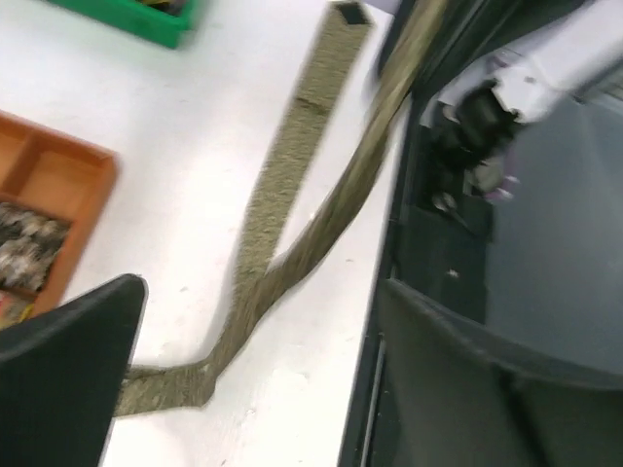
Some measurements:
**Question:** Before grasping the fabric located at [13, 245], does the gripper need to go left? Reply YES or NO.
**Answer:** YES

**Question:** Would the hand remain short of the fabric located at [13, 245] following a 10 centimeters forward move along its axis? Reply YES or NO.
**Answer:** YES

